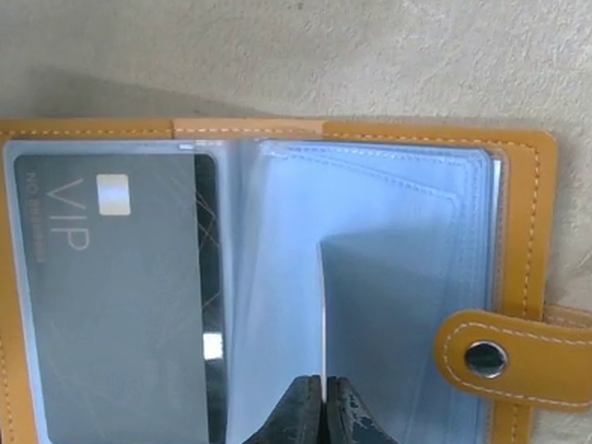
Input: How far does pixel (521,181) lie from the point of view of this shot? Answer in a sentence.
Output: I'd estimate 151 millimetres.
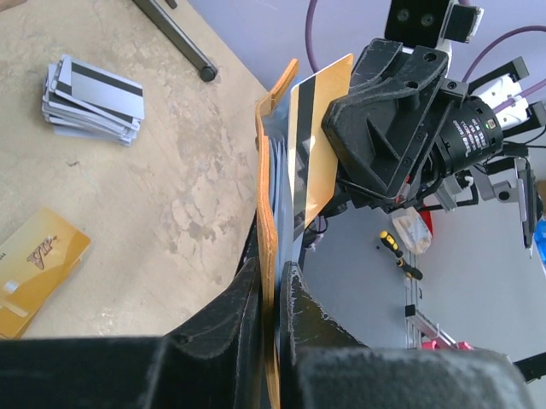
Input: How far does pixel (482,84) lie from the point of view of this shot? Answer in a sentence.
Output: I'd estimate 466 millimetres.
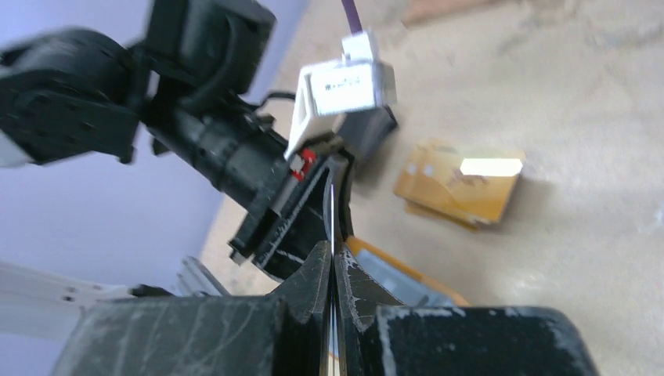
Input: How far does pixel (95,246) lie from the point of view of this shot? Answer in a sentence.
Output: I'd estimate 625 millimetres.
